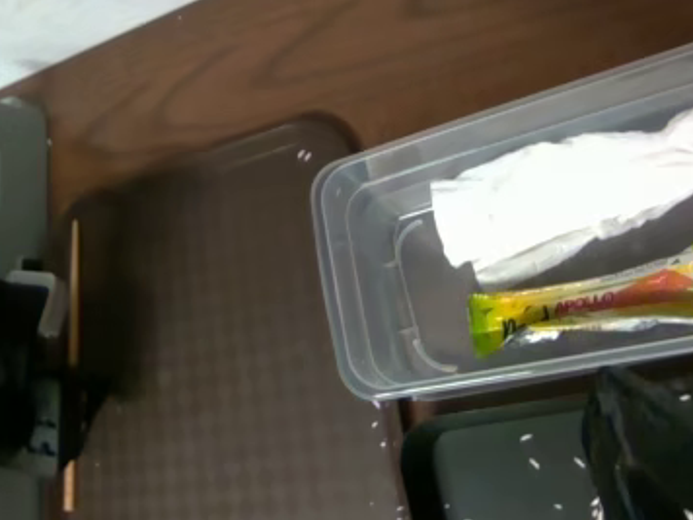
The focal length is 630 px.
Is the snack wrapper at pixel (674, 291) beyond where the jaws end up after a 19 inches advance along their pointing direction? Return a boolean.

false

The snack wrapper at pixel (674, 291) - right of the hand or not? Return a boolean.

true

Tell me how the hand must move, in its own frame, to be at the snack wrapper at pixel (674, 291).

8.5 inches to the right, 4.6 inches down, 8.3 inches forward

